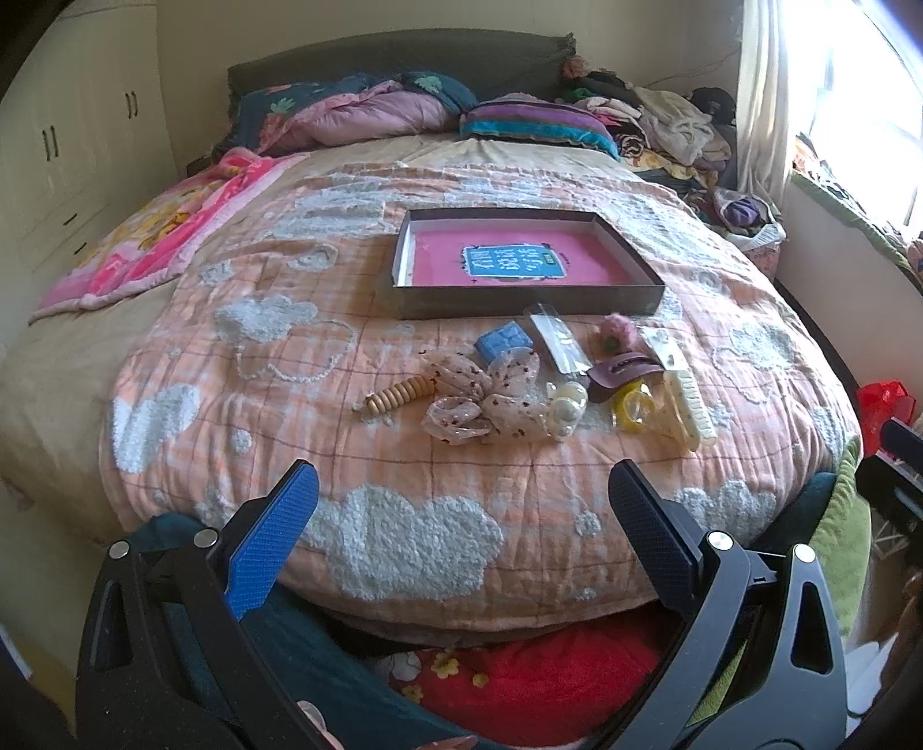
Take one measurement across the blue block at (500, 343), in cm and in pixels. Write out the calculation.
Real span: about 4.5 cm
Endpoints: (480, 353), (525, 332)
Span in pixels = sqrt((525 - 480)^2 + (353 - 332)^2) = 50 px
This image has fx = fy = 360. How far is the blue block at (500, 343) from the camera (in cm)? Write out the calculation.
Distance from the camera = focal length * real span / span in pixels = 360 * 4.5 / 50 = 32.4 cm
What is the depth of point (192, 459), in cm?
24.1
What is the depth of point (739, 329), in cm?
36.4
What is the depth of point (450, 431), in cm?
24.0
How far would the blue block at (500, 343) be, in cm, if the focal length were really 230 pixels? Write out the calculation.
Distance from the camera = focal length * real span / span in pixels = 230 * 4.5 / 50 = 20.7 cm
